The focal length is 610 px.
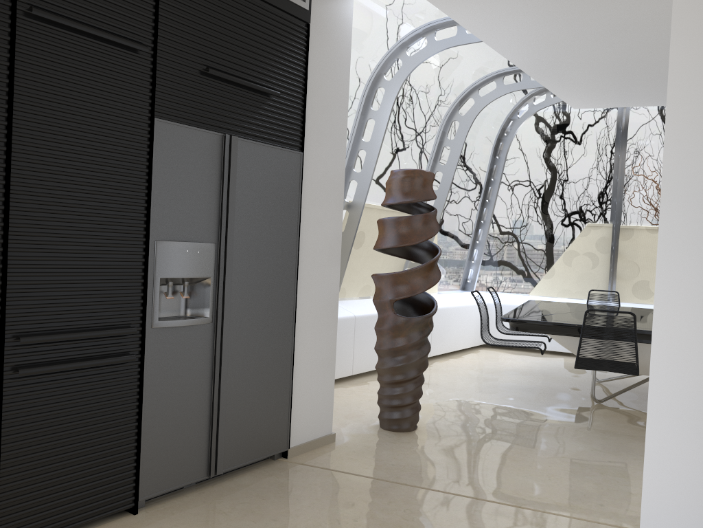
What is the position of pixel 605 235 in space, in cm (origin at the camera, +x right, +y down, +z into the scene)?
(332, -37, 796)

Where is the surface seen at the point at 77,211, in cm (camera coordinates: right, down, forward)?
(-111, -21, 248)

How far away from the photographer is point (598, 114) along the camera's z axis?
7.50 meters

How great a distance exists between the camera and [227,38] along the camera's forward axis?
10.0 feet

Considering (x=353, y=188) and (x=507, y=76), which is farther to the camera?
(x=507, y=76)

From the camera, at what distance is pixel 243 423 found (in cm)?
328

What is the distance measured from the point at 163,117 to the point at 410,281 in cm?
201

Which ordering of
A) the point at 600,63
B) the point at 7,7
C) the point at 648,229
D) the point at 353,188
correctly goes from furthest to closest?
the point at 648,229
the point at 353,188
the point at 600,63
the point at 7,7

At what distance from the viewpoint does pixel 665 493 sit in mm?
1572

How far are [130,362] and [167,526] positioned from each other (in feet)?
2.41

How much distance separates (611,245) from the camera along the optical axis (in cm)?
801

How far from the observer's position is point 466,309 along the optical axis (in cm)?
776

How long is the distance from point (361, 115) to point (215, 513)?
3.92 metres

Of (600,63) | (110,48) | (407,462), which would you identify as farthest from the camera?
(600,63)

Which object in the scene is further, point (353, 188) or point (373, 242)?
point (373, 242)

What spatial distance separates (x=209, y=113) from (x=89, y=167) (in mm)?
706

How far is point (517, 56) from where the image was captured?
16.4 feet

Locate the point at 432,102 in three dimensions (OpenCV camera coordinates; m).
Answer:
(0.88, -1.74, 6.55)

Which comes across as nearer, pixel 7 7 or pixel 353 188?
pixel 7 7

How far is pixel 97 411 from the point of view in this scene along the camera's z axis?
2.59 metres

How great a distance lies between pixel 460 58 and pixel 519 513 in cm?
450

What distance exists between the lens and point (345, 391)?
5.37m

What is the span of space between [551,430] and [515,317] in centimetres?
94
